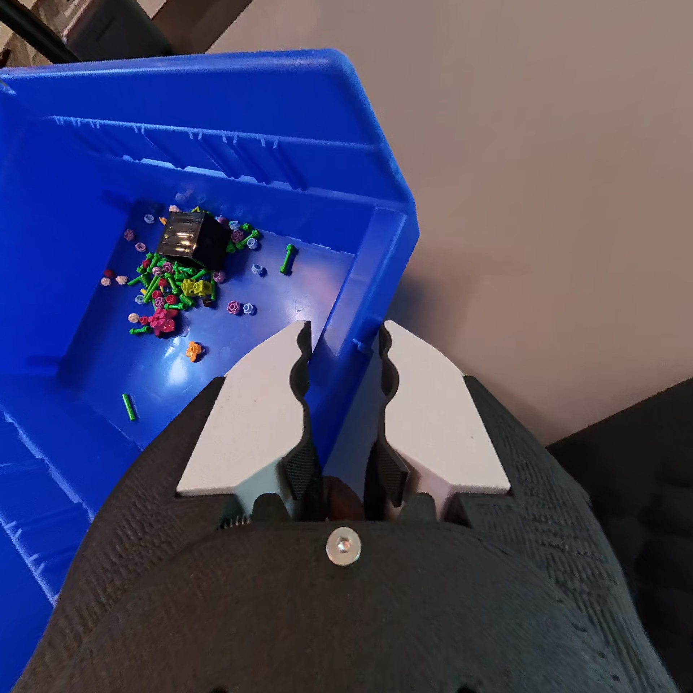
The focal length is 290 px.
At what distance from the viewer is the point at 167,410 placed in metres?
0.212

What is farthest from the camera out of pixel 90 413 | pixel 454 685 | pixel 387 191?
pixel 90 413

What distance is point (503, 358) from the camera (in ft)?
0.469

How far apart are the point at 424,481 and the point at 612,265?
0.467ft

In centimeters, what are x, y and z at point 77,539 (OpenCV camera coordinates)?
(-12.7, 9.1, 13.7)

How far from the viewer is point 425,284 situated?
0.164 m

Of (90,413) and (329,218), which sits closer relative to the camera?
(329,218)

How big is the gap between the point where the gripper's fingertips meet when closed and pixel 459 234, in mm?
85

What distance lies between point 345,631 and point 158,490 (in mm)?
46

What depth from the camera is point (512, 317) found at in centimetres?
14.5

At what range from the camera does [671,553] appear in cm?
9.9

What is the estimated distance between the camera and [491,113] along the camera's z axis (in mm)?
168

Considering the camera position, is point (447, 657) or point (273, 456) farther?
point (273, 456)

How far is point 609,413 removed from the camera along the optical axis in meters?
0.124

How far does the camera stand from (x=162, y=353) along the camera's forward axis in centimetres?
22.4

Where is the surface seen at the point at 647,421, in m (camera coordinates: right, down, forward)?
(0.115, 0.029, 0.111)

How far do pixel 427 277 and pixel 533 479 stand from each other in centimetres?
12.2

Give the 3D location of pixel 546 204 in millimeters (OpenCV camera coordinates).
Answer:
(102, -73, 148)

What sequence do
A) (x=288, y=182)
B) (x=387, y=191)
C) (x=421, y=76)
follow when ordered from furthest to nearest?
(x=421, y=76), (x=288, y=182), (x=387, y=191)

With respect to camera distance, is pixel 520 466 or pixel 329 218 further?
pixel 329 218

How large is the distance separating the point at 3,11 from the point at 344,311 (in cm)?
152.4

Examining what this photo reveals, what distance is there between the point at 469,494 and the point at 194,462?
62 millimetres

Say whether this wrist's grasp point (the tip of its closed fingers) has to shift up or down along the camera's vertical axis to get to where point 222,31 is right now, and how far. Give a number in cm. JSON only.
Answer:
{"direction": "up", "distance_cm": 29.2}

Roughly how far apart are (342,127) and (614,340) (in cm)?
14.2

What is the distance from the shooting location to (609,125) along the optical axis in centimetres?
14.5

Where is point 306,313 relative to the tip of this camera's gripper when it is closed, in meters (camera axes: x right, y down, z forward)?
(-0.025, -0.011, 0.040)

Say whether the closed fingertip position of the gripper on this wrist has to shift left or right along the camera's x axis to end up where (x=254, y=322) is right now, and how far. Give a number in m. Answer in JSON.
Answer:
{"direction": "left", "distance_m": 0.062}
